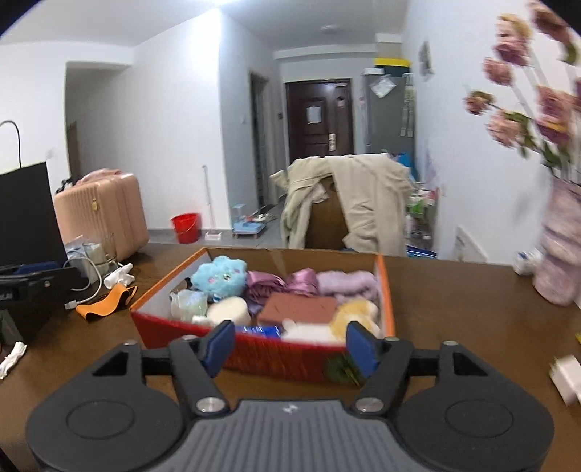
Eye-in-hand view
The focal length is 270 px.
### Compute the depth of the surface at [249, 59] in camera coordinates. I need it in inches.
110.1 in

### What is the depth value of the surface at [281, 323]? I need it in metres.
0.342 m

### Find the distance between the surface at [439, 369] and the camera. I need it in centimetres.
7.0 cm

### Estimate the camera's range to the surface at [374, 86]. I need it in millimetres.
2302 mm

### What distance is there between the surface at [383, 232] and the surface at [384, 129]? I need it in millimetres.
2084 mm

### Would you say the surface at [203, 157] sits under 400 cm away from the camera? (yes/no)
Yes

